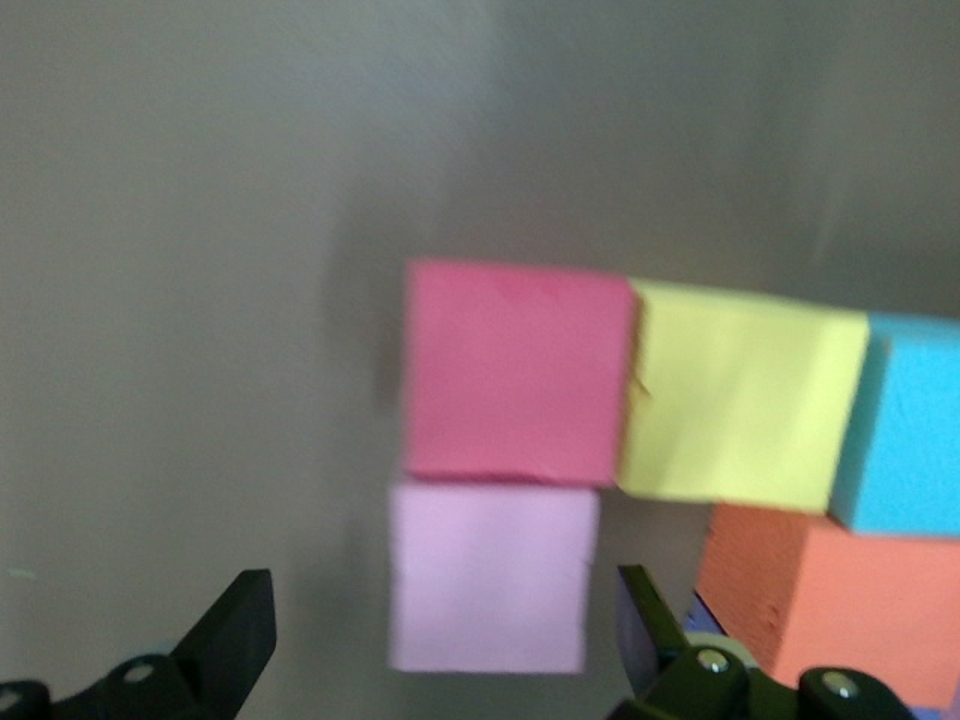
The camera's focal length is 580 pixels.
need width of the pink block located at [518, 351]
0.06m.
